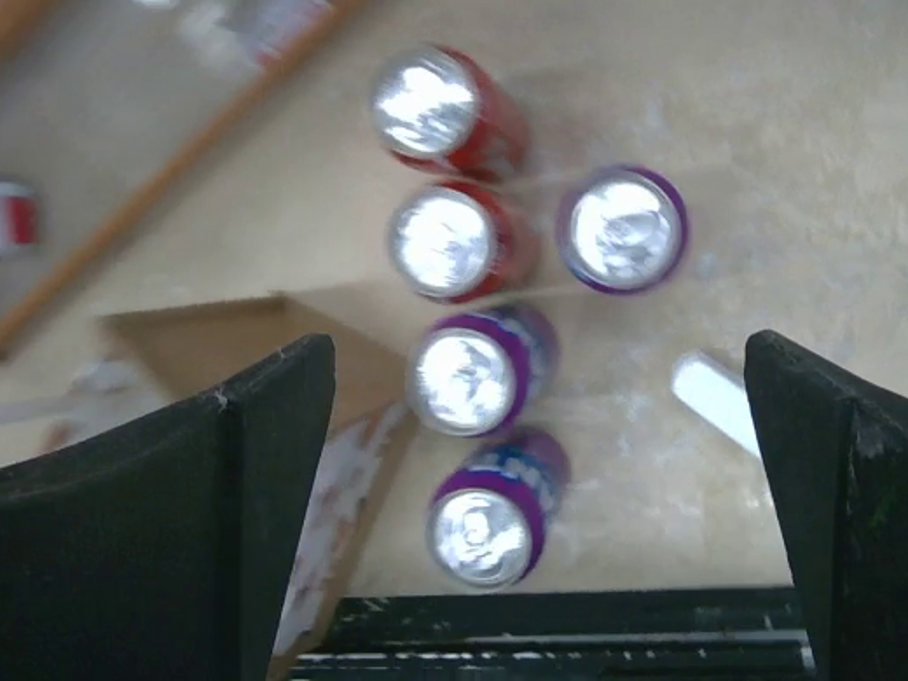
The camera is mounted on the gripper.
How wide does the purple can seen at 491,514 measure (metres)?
0.059 meters
